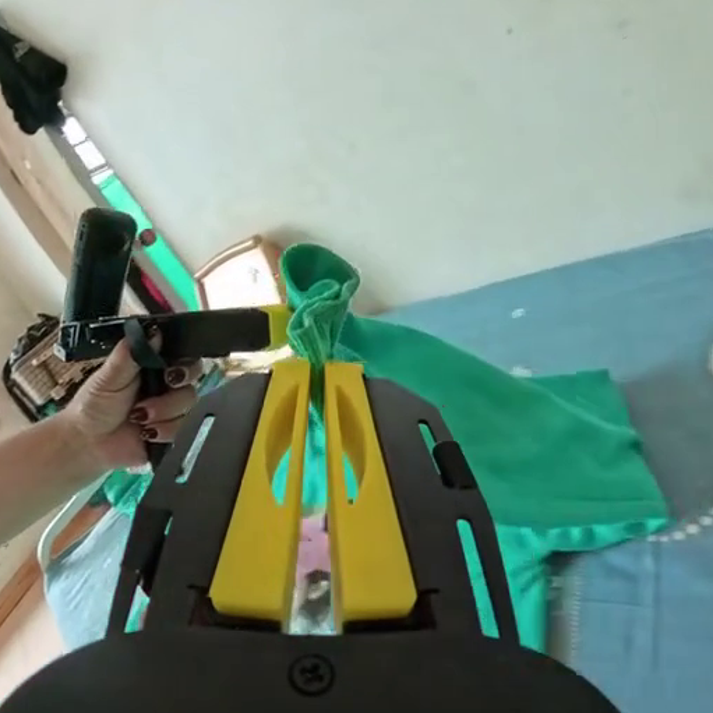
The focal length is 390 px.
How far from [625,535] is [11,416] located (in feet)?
12.719

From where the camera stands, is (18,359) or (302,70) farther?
(18,359)

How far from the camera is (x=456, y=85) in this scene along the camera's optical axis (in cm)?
76.5

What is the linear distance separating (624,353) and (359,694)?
72.5 centimetres

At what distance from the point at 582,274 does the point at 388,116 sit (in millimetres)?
598

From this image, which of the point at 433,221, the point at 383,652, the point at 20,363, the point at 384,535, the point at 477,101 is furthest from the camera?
the point at 20,363

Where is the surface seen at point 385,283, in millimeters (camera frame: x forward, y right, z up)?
(1201, 93, 226)

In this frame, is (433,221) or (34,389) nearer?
(433,221)

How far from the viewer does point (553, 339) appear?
72.2 centimetres

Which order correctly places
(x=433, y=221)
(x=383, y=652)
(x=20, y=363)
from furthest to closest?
(x=20, y=363) > (x=433, y=221) > (x=383, y=652)

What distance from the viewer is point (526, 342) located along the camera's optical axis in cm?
76.2

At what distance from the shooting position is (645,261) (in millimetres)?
716

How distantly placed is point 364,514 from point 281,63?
3.755ft

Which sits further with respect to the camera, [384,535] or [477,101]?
[477,101]

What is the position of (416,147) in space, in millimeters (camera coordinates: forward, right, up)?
(901, 160, 525)

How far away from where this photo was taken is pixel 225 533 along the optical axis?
0.217ft

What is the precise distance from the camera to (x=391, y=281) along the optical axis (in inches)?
46.89

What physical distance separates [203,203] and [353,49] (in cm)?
76.3

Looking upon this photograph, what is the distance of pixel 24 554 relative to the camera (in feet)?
7.639

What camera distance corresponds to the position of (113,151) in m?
1.245

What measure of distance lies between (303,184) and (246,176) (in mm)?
210

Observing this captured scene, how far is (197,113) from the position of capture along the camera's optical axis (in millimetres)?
1033

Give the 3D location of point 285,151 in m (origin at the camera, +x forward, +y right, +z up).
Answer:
(1.035, -0.196, 0.601)
